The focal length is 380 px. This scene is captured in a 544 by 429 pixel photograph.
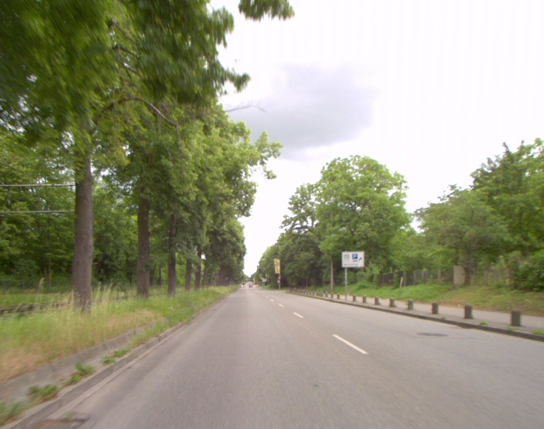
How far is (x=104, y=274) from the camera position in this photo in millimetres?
49632

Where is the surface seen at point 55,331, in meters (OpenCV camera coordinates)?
(-4.31, 2.26, 6.98)

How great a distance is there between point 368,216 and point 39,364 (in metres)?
43.8

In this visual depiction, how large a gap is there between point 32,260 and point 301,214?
141 feet

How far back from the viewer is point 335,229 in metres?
52.4

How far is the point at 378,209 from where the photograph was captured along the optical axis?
46.4m

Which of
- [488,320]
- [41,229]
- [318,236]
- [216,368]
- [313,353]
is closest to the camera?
[216,368]

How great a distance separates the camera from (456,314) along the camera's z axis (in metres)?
17.3

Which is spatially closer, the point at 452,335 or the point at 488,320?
the point at 452,335

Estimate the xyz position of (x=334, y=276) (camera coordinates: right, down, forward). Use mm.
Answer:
(8990, 9335, 57254)

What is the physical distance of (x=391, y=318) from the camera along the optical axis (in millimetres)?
17076

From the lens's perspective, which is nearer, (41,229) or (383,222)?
(41,229)

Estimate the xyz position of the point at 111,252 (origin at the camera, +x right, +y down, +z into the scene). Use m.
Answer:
(-21.00, 4.84, 48.27)

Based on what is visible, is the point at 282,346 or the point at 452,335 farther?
the point at 452,335

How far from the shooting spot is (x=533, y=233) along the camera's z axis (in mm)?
28814

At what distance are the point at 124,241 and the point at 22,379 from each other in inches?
2130

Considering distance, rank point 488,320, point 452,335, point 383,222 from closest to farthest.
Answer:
point 452,335 < point 488,320 < point 383,222

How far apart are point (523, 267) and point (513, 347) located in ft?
33.7

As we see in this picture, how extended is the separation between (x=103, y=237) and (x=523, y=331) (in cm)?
4687

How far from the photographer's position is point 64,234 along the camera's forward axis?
3537 cm

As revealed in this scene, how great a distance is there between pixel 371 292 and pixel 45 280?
31.4 meters

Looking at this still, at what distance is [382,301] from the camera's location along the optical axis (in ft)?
92.2

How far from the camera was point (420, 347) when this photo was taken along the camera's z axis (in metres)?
9.26
